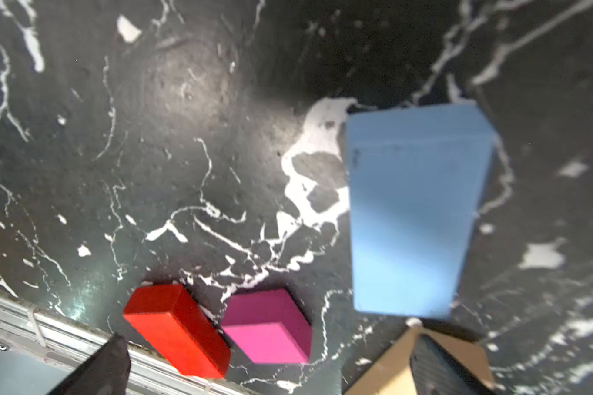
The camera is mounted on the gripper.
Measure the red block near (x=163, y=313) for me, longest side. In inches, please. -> Roughly 2.6 in
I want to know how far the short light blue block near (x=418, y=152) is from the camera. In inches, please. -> Roughly 2.4 in
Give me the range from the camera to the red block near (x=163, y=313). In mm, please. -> Roughly 131 mm
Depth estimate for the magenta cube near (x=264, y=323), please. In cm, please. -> Roughly 11.7 cm
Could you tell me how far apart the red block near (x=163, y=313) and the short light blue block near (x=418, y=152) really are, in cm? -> Roughly 12.1 cm
